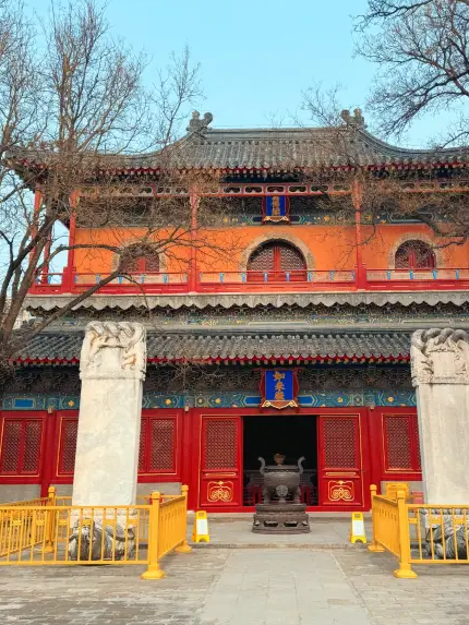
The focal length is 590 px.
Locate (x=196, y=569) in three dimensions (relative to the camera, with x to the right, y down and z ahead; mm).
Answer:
(-510, 3561, 8382)

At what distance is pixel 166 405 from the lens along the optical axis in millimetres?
14992

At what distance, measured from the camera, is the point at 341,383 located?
1483 cm

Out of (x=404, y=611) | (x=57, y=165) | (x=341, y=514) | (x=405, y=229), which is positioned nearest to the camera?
(x=404, y=611)

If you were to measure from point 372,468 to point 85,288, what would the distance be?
29.7 feet

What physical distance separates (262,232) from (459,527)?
36.3 feet

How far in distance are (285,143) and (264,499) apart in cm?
1277

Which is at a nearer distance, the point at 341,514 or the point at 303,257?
the point at 341,514

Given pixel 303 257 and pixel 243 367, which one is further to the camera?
pixel 303 257

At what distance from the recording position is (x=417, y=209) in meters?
15.3

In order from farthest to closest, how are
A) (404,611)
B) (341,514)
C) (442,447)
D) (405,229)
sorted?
(405,229)
(341,514)
(442,447)
(404,611)

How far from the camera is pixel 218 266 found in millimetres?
17385

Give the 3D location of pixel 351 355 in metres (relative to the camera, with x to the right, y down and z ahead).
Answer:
(2.72, 0.98, 13.65)

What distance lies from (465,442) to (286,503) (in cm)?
469

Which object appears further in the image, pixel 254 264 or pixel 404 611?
pixel 254 264

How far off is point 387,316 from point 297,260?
3225 millimetres

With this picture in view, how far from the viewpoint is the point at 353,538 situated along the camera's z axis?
10285 mm

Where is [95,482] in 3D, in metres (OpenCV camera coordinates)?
(-2.01, 2.47, 8.85)

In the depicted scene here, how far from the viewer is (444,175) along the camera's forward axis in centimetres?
1680

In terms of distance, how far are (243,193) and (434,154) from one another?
225 inches

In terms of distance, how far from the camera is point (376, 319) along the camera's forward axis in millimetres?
15907

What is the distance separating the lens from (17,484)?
14662 millimetres

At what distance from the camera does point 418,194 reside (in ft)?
52.6
